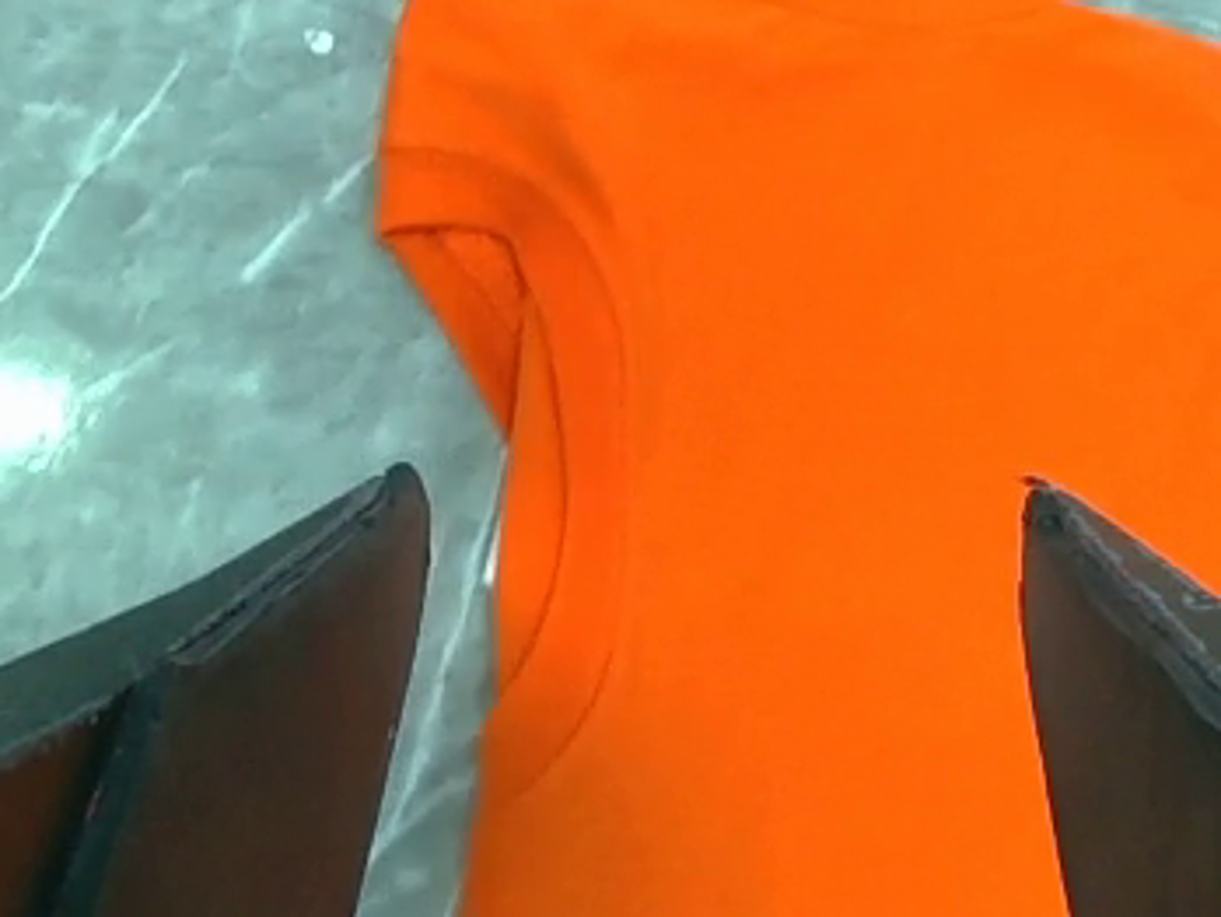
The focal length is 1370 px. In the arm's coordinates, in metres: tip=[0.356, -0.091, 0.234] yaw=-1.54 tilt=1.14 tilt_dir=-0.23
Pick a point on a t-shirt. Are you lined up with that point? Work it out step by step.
T-shirt: at (806, 229)
Going straight down, the gripper lands at: (319, 568)
Error right in the image: about 0.132 m
Error up in the image: about 0.105 m
Image right, in the arm's axes = (cos(yaw), sin(yaw)) = (cos(-1.54), sin(-1.54)) = (0.031, -1.000)
Image up, in the arm's axes = (-sin(yaw), cos(yaw)) = (1.000, 0.031)
Move = error right * image right + error up * image up = 0.132 * (0.031, -1.000) + 0.105 * (1.000, 0.031) = (0.109, -0.129) m
Goal = tip + move = (0.356, -0.091) + (0.109, -0.129) = (0.465, -0.220) m
Distance to move = sqrt(0.109^2 + (-0.129)^2) = 0.169 m
Lined up (within 0.02 m)? 0.169 >= 0.02, so no
